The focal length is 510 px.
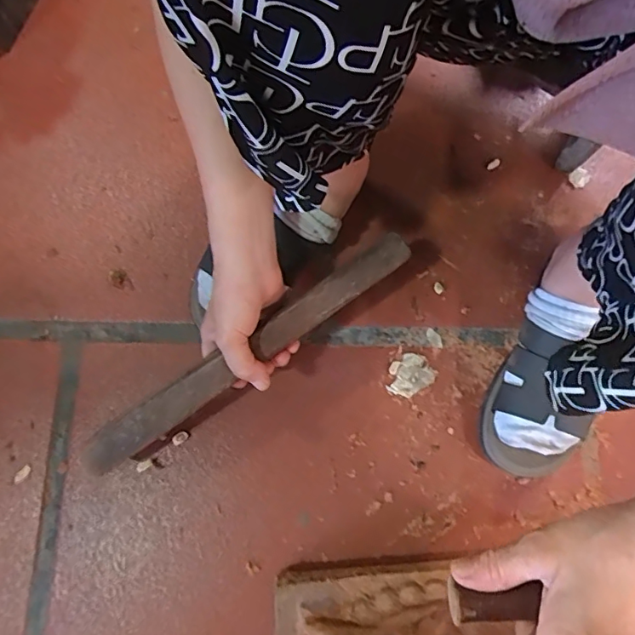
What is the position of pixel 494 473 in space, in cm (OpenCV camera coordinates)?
(17.1, 14.9, 50.1)

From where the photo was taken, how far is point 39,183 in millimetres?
548

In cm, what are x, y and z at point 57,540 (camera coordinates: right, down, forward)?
(-23.8, 20.4, 48.3)

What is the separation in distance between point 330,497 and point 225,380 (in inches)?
6.17

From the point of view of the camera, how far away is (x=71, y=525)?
48.6cm

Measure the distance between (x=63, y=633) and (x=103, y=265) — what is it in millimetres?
338

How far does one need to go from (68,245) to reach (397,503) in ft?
1.381

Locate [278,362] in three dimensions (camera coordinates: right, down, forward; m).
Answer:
(-0.034, 0.038, 0.451)

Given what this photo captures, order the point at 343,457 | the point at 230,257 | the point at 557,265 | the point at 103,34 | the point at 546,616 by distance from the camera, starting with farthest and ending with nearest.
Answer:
the point at 103,34 → the point at 343,457 → the point at 557,265 → the point at 230,257 → the point at 546,616

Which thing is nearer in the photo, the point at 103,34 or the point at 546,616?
the point at 546,616

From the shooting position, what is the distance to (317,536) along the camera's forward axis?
0.487 metres

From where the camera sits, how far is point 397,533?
0.488m

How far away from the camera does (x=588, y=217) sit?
555mm

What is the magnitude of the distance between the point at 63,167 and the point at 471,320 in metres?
0.467

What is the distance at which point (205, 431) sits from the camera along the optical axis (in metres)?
0.505

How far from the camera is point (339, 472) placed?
1.639ft

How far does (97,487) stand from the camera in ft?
1.617

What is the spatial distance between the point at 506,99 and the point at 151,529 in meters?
0.591

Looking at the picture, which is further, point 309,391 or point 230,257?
point 309,391

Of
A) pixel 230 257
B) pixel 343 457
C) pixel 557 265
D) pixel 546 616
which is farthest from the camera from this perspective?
pixel 343 457

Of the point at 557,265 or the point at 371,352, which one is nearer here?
the point at 557,265

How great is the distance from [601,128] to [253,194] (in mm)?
246

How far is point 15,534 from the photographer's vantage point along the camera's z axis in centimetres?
48.3
